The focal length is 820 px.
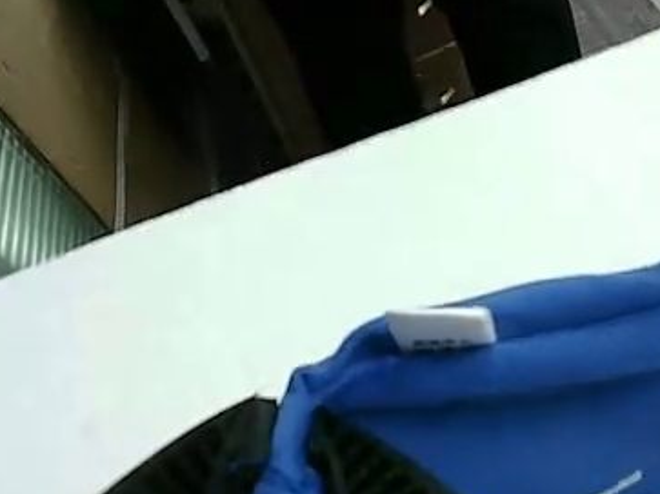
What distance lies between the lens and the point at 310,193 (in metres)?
0.590

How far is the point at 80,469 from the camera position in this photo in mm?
491

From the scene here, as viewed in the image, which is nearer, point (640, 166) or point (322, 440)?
point (322, 440)

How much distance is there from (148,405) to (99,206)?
4.140ft

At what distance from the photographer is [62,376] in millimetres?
547

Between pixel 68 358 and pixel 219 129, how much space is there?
1639 mm

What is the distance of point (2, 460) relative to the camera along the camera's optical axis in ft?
1.695

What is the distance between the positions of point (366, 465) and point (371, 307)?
390mm

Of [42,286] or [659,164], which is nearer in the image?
[659,164]

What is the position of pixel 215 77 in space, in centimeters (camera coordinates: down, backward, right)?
(-46.8, -231.4, -31.7)

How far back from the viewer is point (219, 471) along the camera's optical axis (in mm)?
111

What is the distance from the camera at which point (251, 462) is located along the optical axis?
0.379 feet

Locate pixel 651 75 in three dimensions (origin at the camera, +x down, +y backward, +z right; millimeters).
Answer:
(-114, -560, 214)

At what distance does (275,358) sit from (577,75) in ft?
0.960

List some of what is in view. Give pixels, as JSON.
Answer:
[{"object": "small white label", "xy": [440, 329]}]

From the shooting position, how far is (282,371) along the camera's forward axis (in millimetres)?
488

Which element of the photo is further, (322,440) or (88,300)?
(88,300)

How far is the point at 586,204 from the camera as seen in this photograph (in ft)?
1.653
